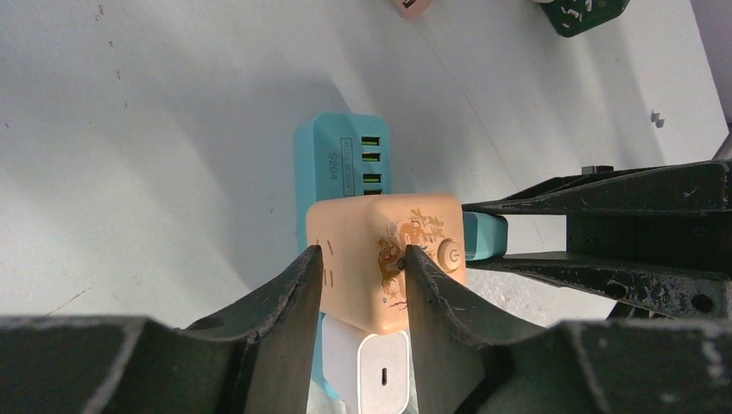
1. To get to the white charger, does the power strip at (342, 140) need to travel up or down in the frame?
down
2. Which way should the gripper move sideways to get away from the power strip, left or right?
right
3. Would the fingertips end up beyond the power strip if the gripper moved forward exactly 3.5cm? True or false?
false
